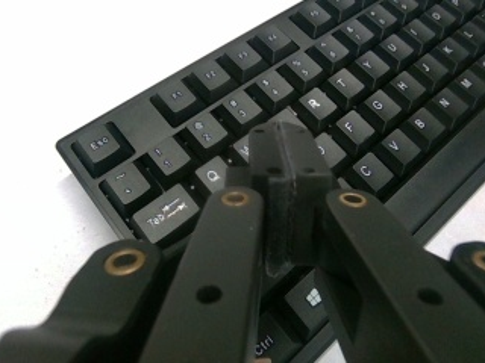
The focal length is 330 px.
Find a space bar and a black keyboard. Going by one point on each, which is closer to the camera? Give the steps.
Space bar: pixel (419, 198), depth ≈ 13.4 cm
Black keyboard: pixel (422, 82), depth ≈ 16.0 cm
Compare the depths: 13.4 < 16.0
Closer to the camera: space bar
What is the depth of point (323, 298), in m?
0.084
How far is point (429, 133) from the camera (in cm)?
14.5
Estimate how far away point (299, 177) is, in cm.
8.4
